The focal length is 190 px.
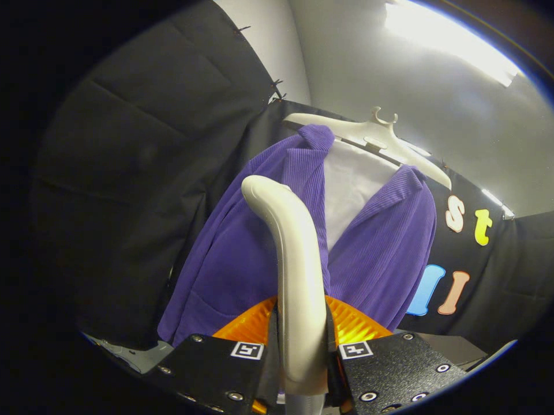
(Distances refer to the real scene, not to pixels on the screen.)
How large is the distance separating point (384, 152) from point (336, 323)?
0.338m

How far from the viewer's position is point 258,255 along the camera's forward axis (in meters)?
0.251

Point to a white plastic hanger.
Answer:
(370, 135)

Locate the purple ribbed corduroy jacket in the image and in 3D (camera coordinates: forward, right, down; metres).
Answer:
[382, 253], at (0.221, 0.142, 0.071)

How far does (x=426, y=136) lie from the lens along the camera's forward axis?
198.5cm

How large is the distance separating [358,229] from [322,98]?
3320 mm

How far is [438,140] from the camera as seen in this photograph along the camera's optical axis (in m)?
1.860

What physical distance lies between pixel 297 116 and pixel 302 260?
381 mm

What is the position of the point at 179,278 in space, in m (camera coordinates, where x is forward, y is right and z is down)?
(0.264, -0.166, 0.131)

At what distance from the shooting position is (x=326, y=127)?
1.016 feet

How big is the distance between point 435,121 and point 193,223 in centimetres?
301.1

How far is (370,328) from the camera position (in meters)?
0.074

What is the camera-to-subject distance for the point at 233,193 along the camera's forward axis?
0.296 m

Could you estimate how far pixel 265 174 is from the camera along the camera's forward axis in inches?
11.34

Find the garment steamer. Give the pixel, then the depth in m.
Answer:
(296, 271), 0.113 m

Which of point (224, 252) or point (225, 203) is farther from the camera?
point (225, 203)

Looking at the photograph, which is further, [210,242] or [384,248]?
[210,242]

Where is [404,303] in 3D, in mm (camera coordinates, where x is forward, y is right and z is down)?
(212, 196, 176)

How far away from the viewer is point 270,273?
0.242 meters
